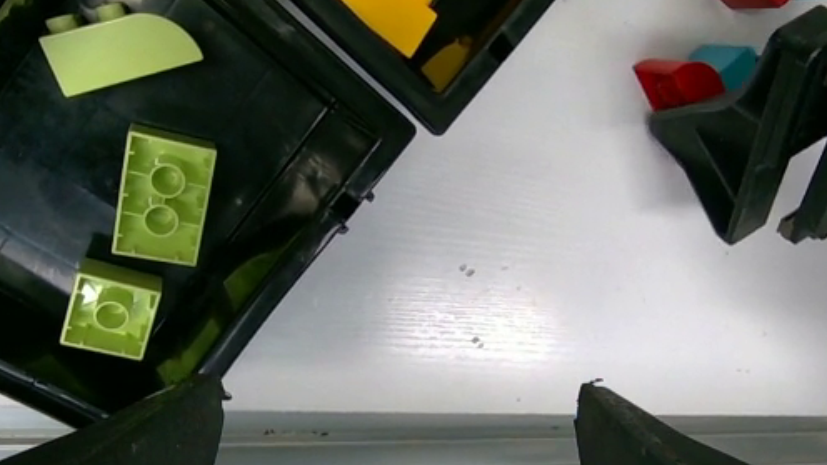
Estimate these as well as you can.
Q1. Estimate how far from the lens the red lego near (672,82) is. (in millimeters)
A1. About 302 mm

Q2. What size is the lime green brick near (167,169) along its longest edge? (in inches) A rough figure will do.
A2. About 2 in

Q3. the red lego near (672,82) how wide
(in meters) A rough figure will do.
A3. About 0.02 m

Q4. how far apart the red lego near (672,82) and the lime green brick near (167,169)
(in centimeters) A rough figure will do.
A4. About 23 cm

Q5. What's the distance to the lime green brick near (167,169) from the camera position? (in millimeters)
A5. About 247 mm

